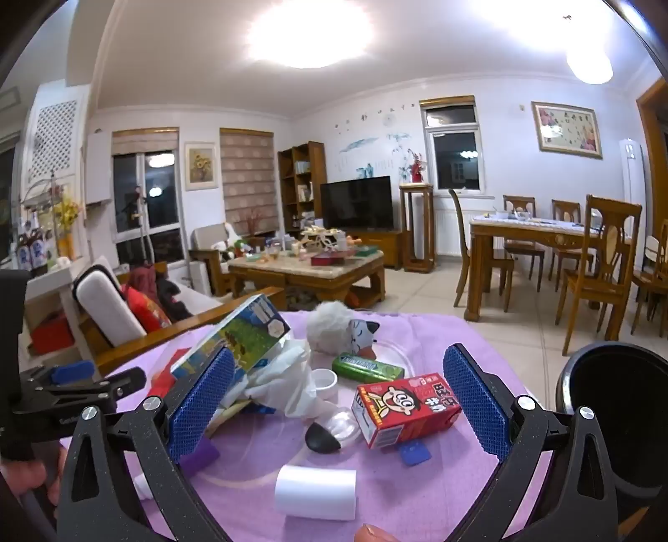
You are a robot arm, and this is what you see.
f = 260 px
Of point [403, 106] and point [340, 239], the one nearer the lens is point [340, 239].
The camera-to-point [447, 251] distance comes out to 3.35m.
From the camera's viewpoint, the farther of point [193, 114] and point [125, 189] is point [193, 114].
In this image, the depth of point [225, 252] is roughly 2.97m.
